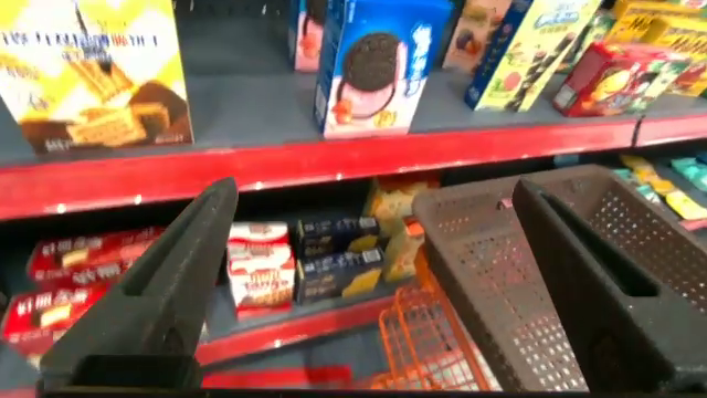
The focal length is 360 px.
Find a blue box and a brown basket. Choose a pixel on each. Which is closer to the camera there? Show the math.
Blue box: pixel (381, 32), depth ≈ 30.9 cm
Brown basket: pixel (506, 271), depth ≈ 54.3 cm
Comparison: 30.9 < 54.3
Closer: blue box
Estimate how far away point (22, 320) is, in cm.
50.4
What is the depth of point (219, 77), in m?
0.427
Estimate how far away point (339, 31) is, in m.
0.302
